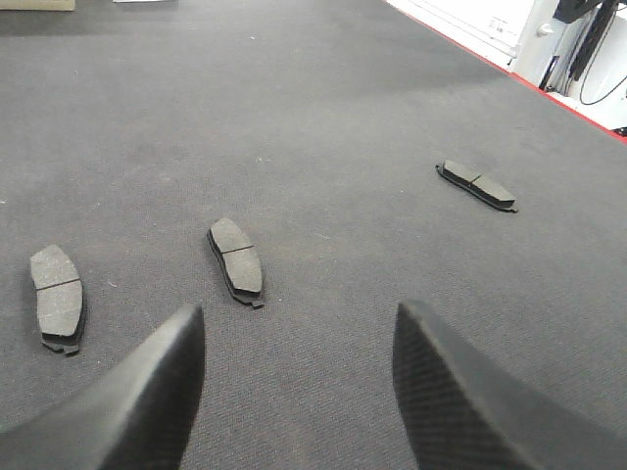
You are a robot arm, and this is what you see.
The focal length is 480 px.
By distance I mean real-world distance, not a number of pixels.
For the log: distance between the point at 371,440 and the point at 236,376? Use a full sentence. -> The actual distance between the point at 371,440 and the point at 236,376 is close to 11.0 cm.
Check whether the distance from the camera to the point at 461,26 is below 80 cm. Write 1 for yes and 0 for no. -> 0
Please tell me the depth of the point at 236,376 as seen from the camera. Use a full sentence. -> Relative to the camera, the point at 236,376 sits at a depth of 37.3 cm.
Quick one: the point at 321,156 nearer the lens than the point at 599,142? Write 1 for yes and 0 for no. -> 1
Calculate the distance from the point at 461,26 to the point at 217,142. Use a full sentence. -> The distance separating the point at 461,26 and the point at 217,142 is roughly 77.5 cm.
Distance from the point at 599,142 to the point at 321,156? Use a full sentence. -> As the crow flies, the point at 321,156 to the point at 599,142 is 48.6 cm.
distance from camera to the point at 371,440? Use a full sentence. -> Looking through the camera, the point at 371,440 is about 35.1 cm away.
